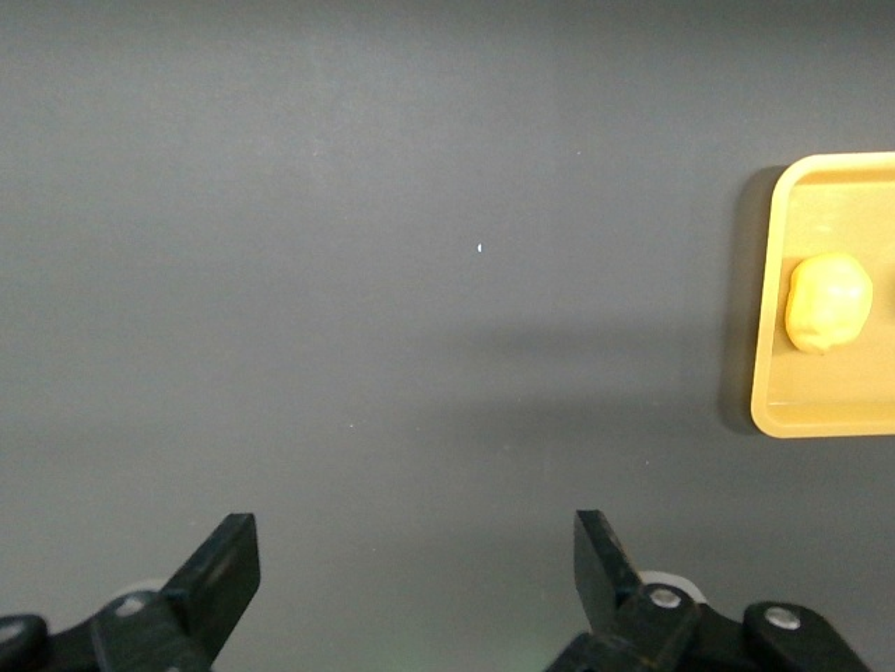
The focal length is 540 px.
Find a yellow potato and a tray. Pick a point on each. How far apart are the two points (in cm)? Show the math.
Yellow potato: at (831, 290), depth ~ 47.4 cm
Tray: at (834, 199), depth ~ 49.6 cm
Offset in the image plane ~ 8.8 cm
Depth offset = 49.6 - 47.4 = 2.2 cm
Total distance = sqrt(offset in the image plane**2 + depth offset**2) = sqrt(8.8**2 + 2.2**2) = 9.1 cm
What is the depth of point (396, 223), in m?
0.505
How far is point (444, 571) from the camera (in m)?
0.594
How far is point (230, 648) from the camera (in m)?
0.618
